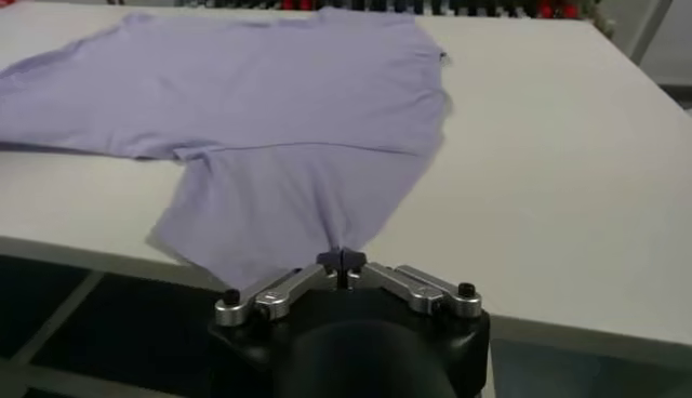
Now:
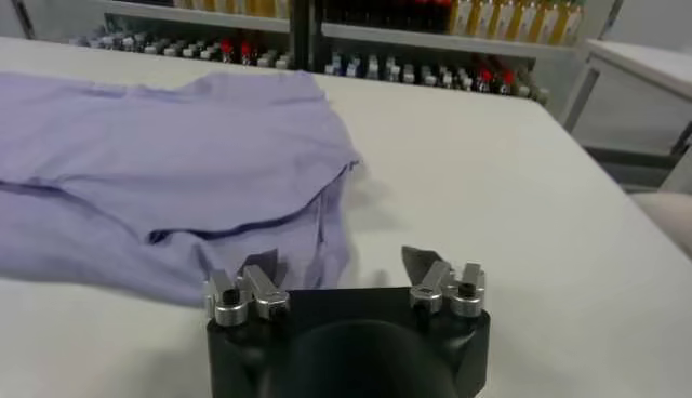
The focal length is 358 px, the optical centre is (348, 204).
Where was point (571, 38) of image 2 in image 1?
out of view
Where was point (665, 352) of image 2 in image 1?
[653, 178]
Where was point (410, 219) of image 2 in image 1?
[469, 108]
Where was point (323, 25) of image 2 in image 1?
out of view
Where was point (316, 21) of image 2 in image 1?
out of view
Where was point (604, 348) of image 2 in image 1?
[607, 176]
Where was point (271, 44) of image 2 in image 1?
out of view
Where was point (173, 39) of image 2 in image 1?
out of view
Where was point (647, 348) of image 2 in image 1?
[640, 177]
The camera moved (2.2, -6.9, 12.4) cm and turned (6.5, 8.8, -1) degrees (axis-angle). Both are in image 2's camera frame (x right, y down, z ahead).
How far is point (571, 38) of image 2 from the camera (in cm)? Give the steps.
Match in image 1: out of view, so can't triangulate
Estimated depth ≈ 122.7 cm
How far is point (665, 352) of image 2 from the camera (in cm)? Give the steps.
Match in image 1: (653, 178)
Lens distortion: small
Without the rotation = (653, 178) rotated by (-6.5, -8.8, 1) degrees = (568, 224)
Shift in y = 224 - 352 = -128 px
Pixels from centre = 224 - 204 = 20 px
Depth = (focal length · move down - pixels from centre · move ahead) / shift = (358 · (-6.9) - 20 · 12.4) / (-128) = (-2470.2 - 248) / (-128) = -2718.2 / (-128) = 21.2 cm
